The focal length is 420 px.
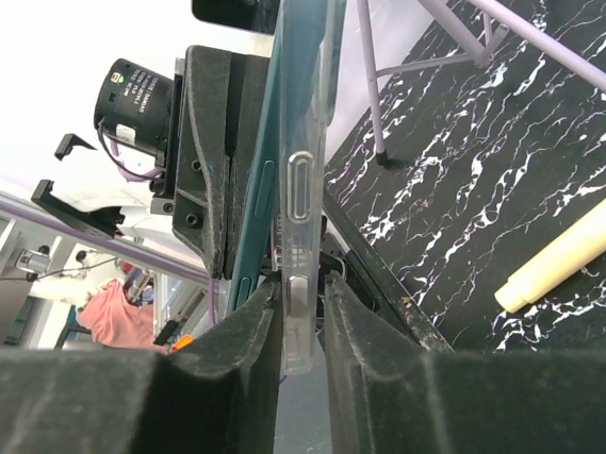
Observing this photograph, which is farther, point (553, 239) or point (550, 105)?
point (550, 105)

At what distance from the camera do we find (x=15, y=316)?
936mm

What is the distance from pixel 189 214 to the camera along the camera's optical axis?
0.225 metres

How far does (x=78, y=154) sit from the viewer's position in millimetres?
473

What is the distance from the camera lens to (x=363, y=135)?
2.507 feet

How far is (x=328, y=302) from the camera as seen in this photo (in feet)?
0.367

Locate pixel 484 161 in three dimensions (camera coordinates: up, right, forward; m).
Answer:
(0.083, 0.227, 0.519)

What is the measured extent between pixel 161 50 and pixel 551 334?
0.685 metres

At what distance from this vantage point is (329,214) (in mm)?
746

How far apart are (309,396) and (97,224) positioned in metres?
0.368

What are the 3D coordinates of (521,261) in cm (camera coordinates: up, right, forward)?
(-3.5, 22.7, 42.8)

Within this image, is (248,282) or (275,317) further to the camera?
(248,282)

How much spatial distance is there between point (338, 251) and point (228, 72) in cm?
48.0

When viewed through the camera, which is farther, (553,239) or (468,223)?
(468,223)

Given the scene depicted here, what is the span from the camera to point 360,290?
59.4 cm

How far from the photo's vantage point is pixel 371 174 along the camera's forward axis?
27.44 inches

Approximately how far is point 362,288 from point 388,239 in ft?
0.260

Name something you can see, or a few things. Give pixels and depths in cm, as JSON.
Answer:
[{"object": "teal phone", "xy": [252, 220], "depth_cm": 13.6}]
